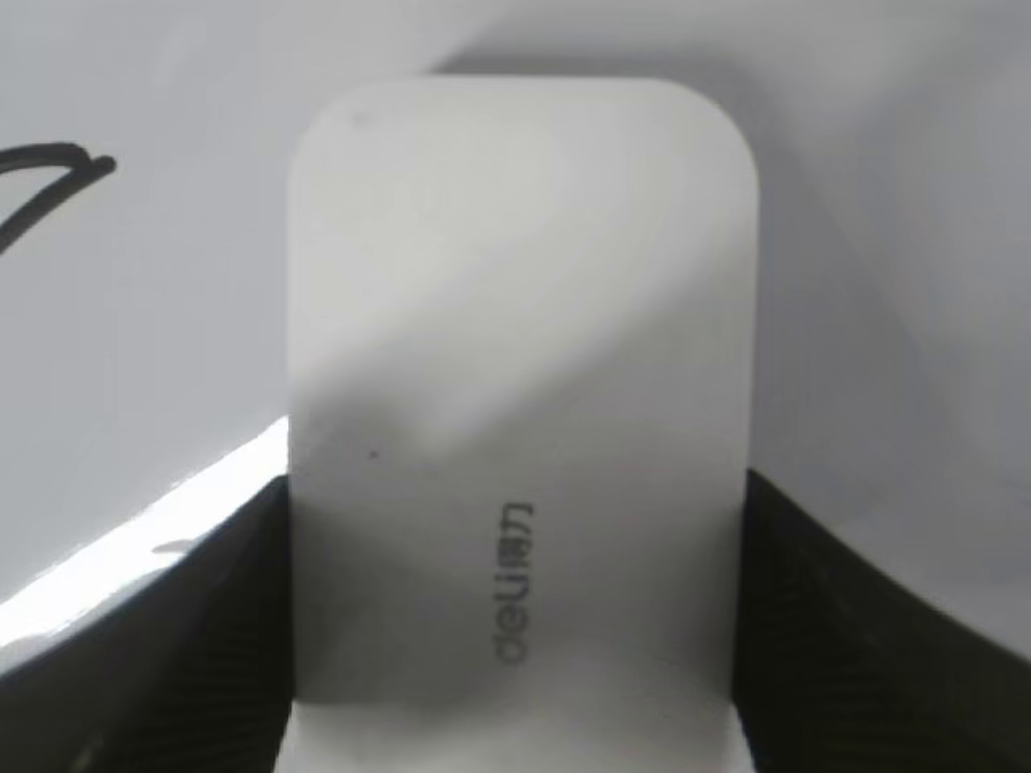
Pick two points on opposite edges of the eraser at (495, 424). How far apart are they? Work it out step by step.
Real size ≈ 6.0 cm
Endpoints: (290, 424), (747, 425)
Apparent size = sqrt((747 - 290)^2 + (425 - 424)^2) = 457 px
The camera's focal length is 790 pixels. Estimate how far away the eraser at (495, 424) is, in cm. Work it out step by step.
Distance from the camera = focal length * real size / apparent size = 790 * 6.0 / 457 = 10.4 cm
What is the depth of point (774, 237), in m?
0.14
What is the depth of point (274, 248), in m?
0.15
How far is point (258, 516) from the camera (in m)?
0.10
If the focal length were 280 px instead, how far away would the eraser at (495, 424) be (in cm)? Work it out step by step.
Distance from the camera = focal length * real size / apparent size = 280 * 6.0 / 457 = 3.7 cm
